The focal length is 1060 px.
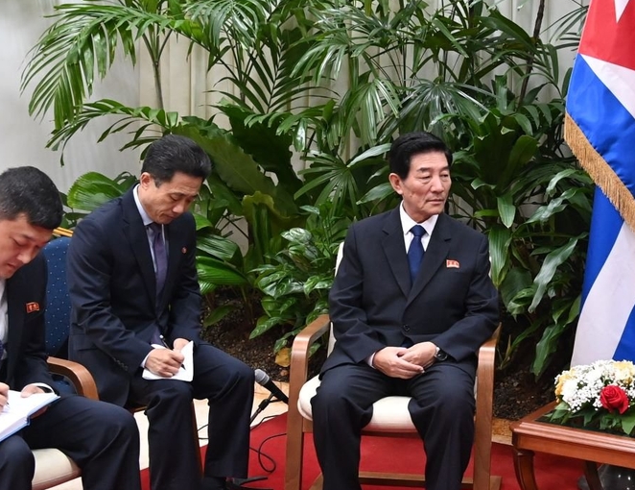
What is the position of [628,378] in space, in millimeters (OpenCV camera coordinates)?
(941, 402, 3141)

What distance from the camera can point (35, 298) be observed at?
2.95 m

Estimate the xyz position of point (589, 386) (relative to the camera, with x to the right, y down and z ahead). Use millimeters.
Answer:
(824, 430, 3158)

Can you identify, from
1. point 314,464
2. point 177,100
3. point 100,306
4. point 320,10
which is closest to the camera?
point 100,306

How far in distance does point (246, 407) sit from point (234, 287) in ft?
7.35

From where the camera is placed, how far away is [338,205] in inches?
186

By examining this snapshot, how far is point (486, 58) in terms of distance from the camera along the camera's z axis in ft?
16.4

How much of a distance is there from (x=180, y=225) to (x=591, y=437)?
1510mm

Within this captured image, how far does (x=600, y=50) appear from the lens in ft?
12.0

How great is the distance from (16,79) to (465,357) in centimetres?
313

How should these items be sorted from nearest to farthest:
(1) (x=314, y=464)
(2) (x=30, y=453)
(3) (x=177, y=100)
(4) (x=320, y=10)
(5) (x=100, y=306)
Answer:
(2) (x=30, y=453) → (5) (x=100, y=306) → (1) (x=314, y=464) → (4) (x=320, y=10) → (3) (x=177, y=100)

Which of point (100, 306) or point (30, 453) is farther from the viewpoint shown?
point (100, 306)

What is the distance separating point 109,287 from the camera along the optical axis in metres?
3.46

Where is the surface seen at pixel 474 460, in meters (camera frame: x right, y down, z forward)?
(0.48, 0.67, 3.24)

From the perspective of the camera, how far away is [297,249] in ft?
15.7

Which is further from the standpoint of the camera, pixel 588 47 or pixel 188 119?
pixel 188 119

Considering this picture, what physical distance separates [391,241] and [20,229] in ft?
4.34

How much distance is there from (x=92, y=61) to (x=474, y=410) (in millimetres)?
2874

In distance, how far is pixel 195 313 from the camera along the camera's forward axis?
3662 mm

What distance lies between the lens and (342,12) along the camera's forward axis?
15.5 feet

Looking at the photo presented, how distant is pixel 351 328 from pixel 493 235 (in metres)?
0.96

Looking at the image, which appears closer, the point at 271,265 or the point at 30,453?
the point at 30,453

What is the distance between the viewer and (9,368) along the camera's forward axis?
290 cm
